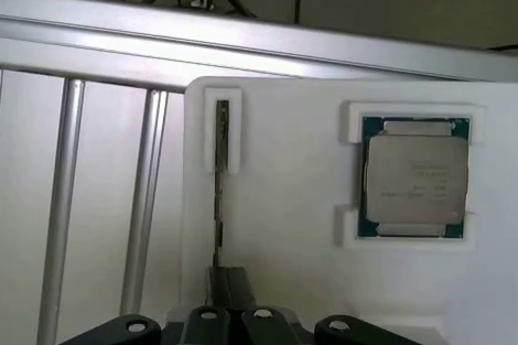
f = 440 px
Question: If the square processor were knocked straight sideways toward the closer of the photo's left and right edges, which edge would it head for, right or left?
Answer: right

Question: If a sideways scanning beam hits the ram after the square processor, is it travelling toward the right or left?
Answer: left

